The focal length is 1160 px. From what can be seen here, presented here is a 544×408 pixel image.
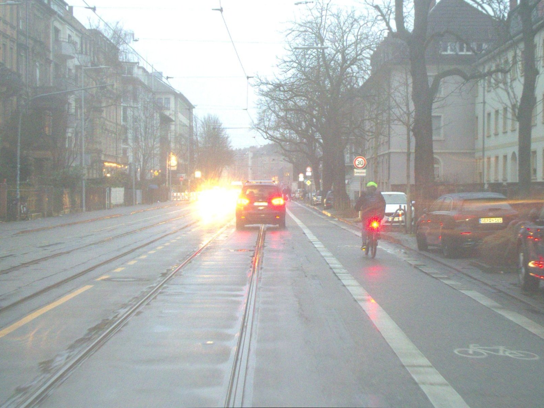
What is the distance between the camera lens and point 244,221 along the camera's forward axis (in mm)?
42226

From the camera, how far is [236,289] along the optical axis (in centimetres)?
1745

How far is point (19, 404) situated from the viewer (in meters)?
8.40

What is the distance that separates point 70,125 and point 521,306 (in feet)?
182

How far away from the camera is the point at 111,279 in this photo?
19361mm

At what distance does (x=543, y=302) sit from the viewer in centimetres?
1663

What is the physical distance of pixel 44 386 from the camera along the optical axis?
29.7ft

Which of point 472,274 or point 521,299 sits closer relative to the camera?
point 521,299

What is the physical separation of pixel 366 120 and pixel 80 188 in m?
19.2

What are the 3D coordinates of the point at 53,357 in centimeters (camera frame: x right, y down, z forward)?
(-199, 139, 1061)

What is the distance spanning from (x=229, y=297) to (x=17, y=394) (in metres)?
7.88

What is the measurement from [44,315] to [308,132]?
4253 cm

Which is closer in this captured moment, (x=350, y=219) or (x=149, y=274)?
(x=149, y=274)

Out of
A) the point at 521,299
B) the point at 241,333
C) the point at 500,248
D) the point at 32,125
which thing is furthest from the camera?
the point at 32,125

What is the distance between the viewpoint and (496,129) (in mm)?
79106

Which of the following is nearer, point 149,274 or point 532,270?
point 532,270

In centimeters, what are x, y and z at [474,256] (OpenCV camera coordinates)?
(462, 118, 2649)

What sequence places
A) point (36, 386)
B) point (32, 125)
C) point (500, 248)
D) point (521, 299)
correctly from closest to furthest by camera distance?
point (36, 386)
point (521, 299)
point (500, 248)
point (32, 125)

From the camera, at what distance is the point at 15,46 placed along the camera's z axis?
76.8m

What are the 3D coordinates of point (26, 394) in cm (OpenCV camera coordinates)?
(-186, 144, 886)

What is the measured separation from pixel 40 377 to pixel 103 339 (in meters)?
2.13

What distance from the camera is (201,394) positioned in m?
8.89

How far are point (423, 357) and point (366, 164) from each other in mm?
45156
